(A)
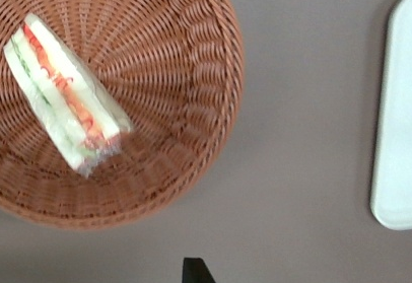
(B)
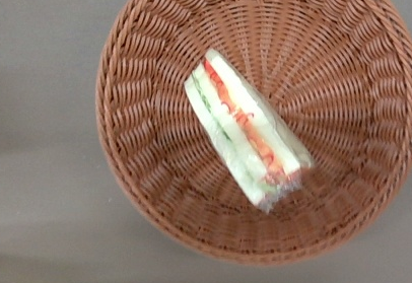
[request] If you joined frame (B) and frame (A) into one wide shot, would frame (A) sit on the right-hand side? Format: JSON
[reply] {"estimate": "yes"}
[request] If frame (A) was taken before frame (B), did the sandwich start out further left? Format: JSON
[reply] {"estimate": "yes"}
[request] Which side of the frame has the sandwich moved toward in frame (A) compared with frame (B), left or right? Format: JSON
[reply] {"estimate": "left"}
